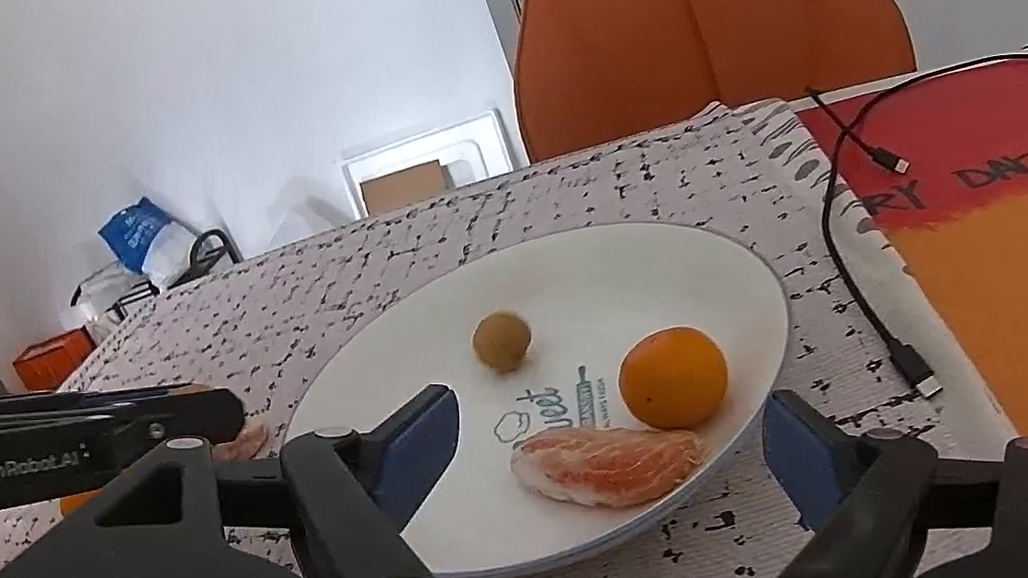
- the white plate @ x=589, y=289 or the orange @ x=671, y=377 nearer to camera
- The orange
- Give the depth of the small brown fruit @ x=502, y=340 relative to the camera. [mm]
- About 298mm
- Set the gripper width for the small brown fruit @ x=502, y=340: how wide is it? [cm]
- About 2.5cm
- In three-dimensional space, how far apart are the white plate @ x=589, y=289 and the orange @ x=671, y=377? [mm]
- About 104mm
